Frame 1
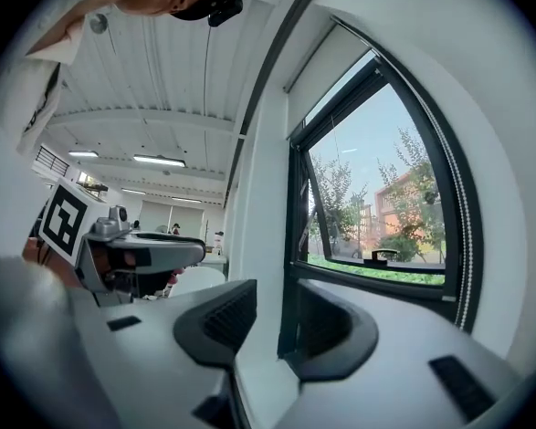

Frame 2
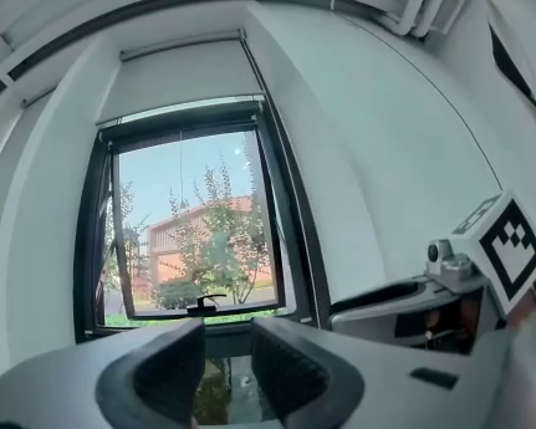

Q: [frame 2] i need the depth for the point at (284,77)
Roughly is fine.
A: 56 cm.
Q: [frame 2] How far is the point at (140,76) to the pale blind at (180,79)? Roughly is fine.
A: 25 cm.
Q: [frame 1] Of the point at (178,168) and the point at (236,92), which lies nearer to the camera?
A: The point at (236,92).
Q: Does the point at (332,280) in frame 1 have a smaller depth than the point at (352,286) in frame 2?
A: Nope.
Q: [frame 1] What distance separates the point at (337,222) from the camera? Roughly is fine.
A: 72 cm.
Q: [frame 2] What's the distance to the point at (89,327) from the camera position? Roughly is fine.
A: 36 cm.
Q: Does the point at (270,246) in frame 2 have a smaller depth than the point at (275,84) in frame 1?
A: Yep.
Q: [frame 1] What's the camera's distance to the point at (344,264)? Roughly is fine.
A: 69 cm.
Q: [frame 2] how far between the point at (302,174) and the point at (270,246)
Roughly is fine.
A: 32 cm.
